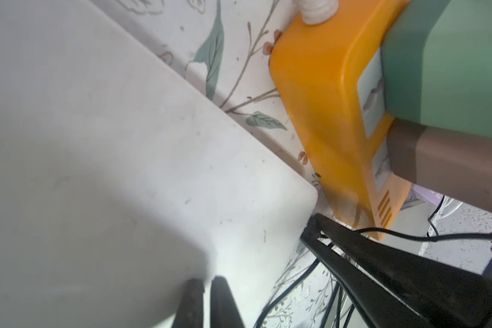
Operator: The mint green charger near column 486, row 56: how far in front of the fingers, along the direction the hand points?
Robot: 0.5 inches from the fingertips.
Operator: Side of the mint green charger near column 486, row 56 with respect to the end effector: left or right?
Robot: Going by the photo, right.
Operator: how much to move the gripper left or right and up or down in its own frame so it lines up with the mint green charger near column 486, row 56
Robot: Move 3.1 inches right and 3.0 inches up.
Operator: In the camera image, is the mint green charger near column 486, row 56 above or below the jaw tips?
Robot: The mint green charger near column 486, row 56 appears above the jaw tips in the camera image.
